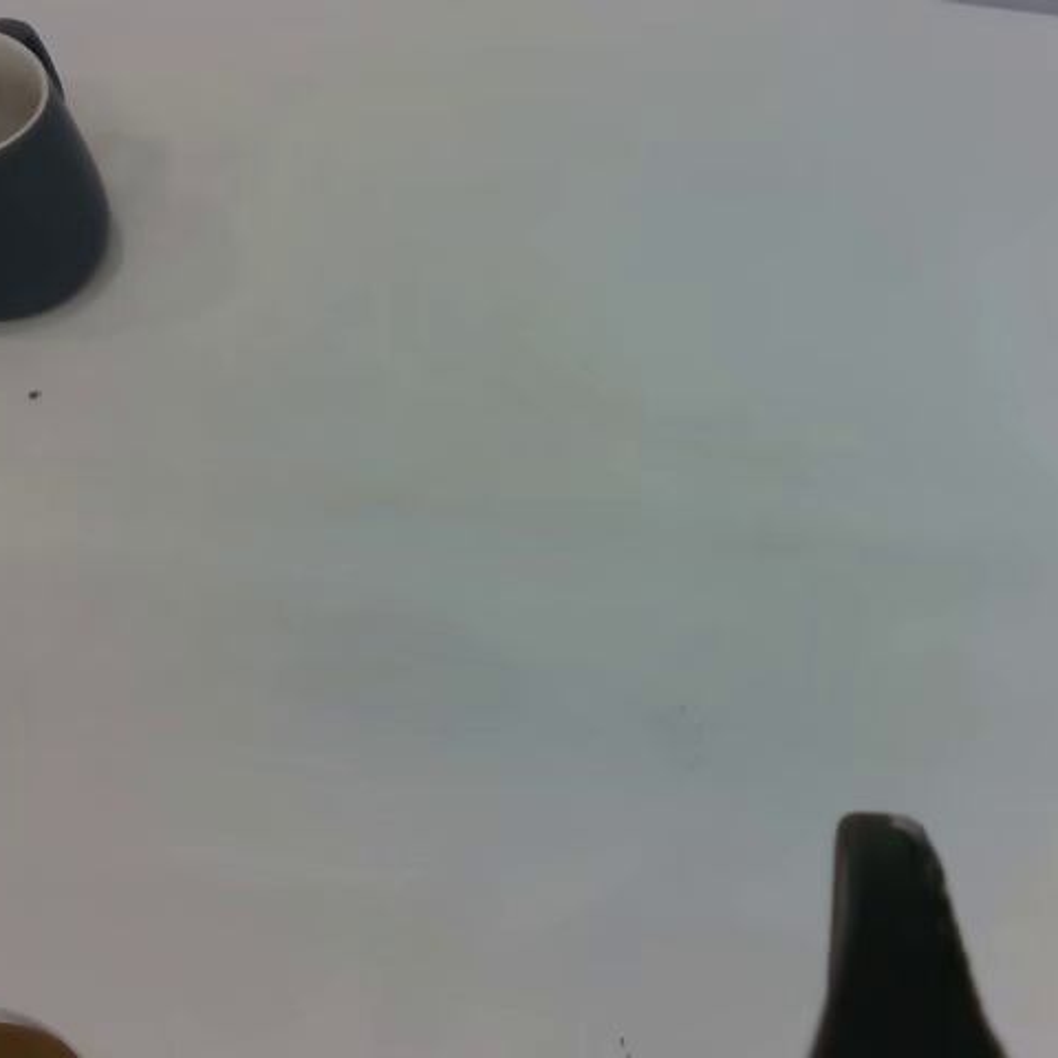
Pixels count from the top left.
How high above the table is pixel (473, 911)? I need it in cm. ~0.0 cm
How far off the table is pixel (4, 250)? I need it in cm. ~4.2 cm
